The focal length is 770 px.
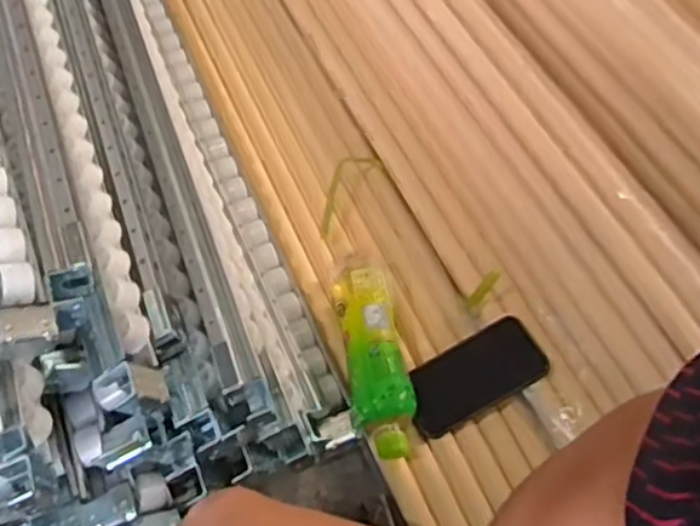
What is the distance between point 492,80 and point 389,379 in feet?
1.321

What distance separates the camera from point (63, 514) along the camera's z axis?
2.212ft

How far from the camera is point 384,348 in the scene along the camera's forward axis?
0.805 m

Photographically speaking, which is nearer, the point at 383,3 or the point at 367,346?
the point at 367,346

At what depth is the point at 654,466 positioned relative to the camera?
1.158ft

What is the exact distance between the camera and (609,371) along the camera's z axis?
0.800m

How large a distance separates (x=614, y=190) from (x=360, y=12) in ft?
1.509

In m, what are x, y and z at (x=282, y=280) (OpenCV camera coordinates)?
(-0.079, 0.019, 0.884)

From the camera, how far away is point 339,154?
100.6 cm

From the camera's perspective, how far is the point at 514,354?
0.831 m

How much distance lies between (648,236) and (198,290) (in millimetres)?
464

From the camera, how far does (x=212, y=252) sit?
77.3 centimetres

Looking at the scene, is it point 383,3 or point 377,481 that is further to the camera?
point 383,3

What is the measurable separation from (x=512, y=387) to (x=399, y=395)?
0.411ft

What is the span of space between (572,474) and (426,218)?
0.540m

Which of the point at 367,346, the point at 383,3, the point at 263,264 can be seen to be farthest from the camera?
the point at 383,3

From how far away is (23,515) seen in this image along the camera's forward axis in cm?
61.7

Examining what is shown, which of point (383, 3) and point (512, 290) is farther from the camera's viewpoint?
point (383, 3)

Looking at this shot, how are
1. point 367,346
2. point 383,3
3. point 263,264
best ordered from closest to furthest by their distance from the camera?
point 367,346, point 263,264, point 383,3

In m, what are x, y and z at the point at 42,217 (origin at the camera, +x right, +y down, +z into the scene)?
(-0.272, -0.040, 0.661)

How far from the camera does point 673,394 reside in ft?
1.188

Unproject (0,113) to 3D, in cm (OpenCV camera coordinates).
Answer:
(-34.1, -14.6, 72.1)

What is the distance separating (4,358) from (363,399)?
1.133 feet
